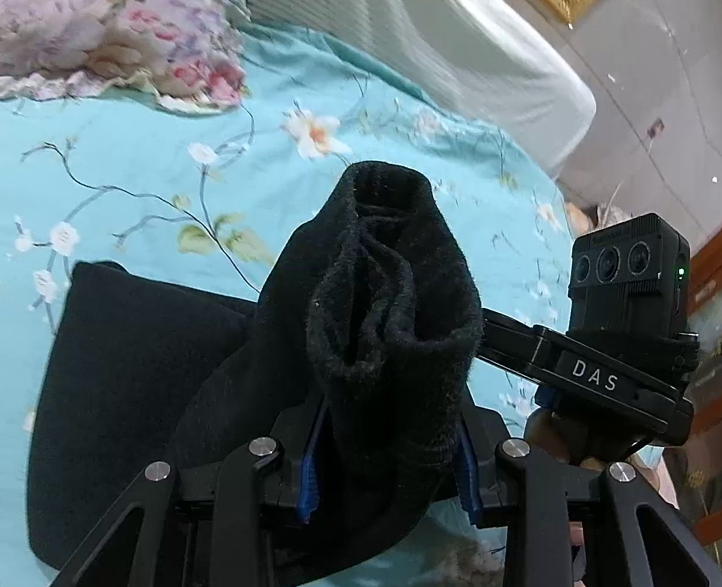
**What's the depth of the turquoise floral bedsheet near (x=106, y=173) in this frame? Answer in a sentence.**
The z-distance from the camera to the turquoise floral bedsheet near (x=106, y=173) is 25 cm.

**What is the Euclidean distance between the padded headboard near (x=429, y=8) and the black fleece pants near (x=123, y=361)? Reply in plain English.**
Straight-line distance, the padded headboard near (x=429, y=8) to the black fleece pants near (x=123, y=361): 66 cm.

**Give the depth of the padded headboard near (x=429, y=8) relative to the camera. Answer in a sentence.**
The padded headboard near (x=429, y=8) lies at roughly 48 cm from the camera.

**the black fleece pants near (x=123, y=361) or pixel (x=436, y=371) nearer to camera
Answer in a sentence.**
From the camera's viewpoint, the closer of the black fleece pants near (x=123, y=361) and pixel (x=436, y=371) is pixel (x=436, y=371).

**Is pixel (x=581, y=84) nearer to the camera than pixel (x=647, y=419), or the other way round? Answer in a sentence.**
In the comparison between pixel (x=647, y=419) and pixel (x=581, y=84), the closer to the camera is pixel (x=647, y=419).

**Measure pixel (x=647, y=419) to the turquoise floral bedsheet near (x=106, y=173), straight line. Answer in a sentence.**
Taking depth into account, pixel (x=647, y=419) and the turquoise floral bedsheet near (x=106, y=173) are 40 cm apart.

**Hey, which is nearer the camera, pixel (x=359, y=512) or pixel (x=651, y=116)? Answer in a sentence.**
When pixel (x=359, y=512) and pixel (x=651, y=116) are compared by distance to the camera, the closer is pixel (x=359, y=512).

